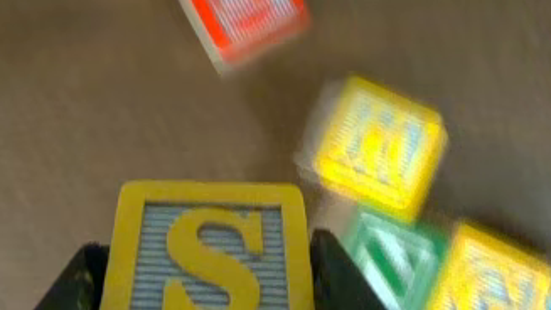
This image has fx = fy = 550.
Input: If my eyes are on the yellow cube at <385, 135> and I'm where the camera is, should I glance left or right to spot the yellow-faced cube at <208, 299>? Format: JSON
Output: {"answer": "left"}
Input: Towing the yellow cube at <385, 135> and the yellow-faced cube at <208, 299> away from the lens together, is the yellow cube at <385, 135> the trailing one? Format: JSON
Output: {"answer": "no"}
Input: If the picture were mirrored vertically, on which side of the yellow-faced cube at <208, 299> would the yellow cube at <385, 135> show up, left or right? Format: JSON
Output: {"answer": "right"}
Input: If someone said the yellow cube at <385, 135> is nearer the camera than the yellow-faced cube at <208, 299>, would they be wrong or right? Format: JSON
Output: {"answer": "wrong"}
